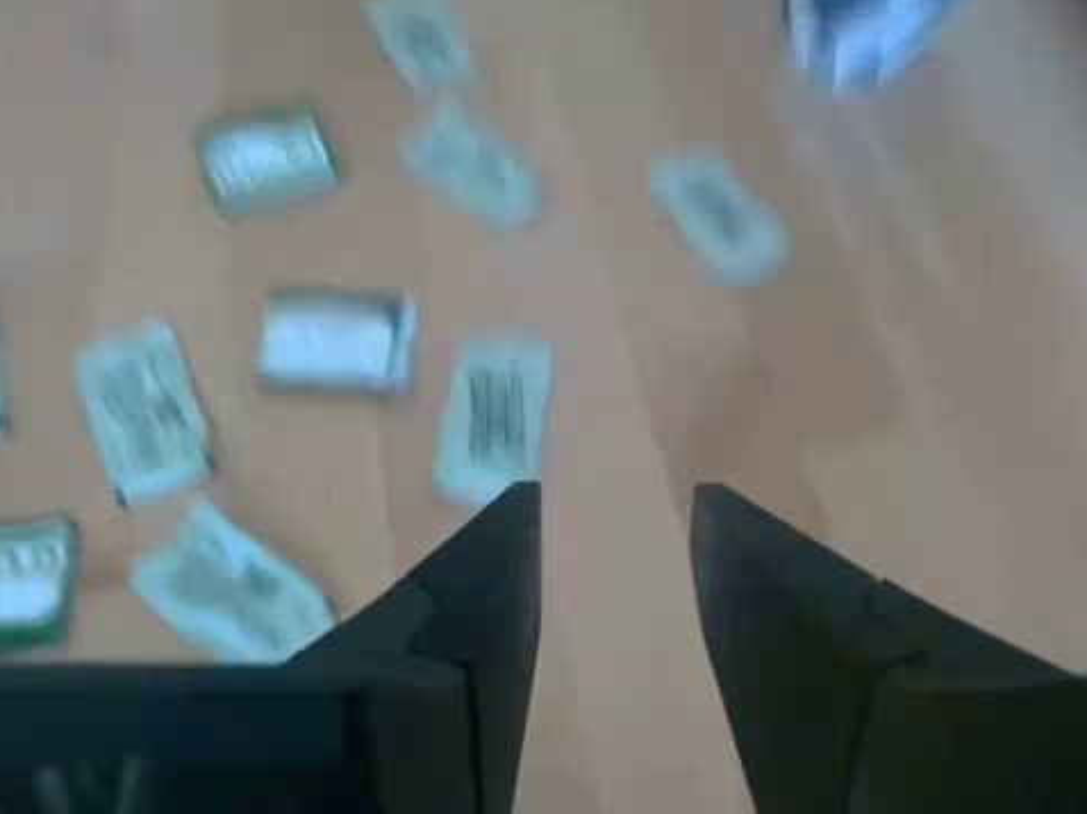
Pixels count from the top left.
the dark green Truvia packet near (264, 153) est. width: 50 millimeters
